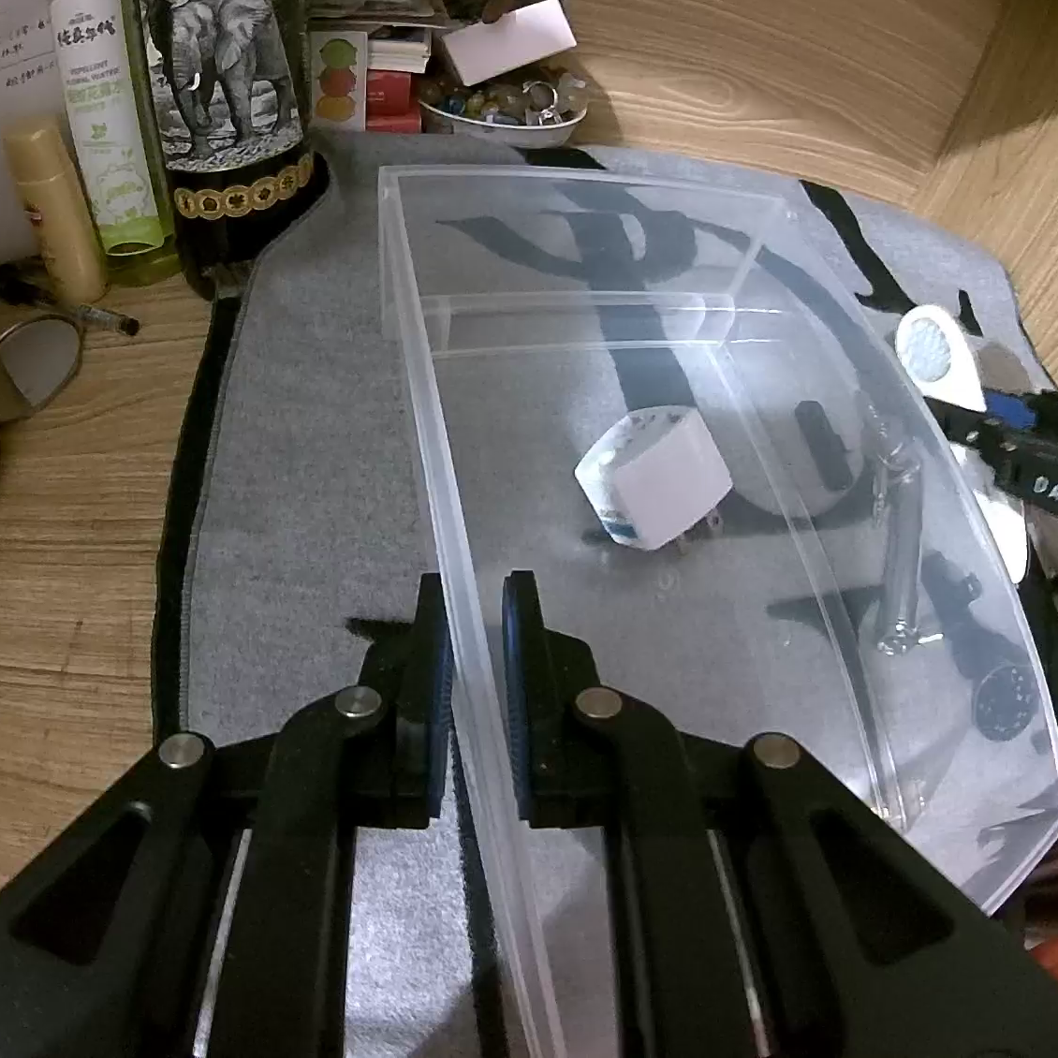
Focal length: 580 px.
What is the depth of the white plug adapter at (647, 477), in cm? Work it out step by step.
Actual span ~ 4.2 cm
Edge pixels: (592, 508), (713, 442)
Span in the image = sqrt((713 - 592)**2 + (508 - 442)**2) = 138 px
Distance = focal length * actual span / span in the image = 580 * 4.2 / 138 = 17.7 cm
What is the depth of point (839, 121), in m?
0.383
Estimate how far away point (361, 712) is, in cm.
7.6
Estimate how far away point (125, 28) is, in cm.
14.9
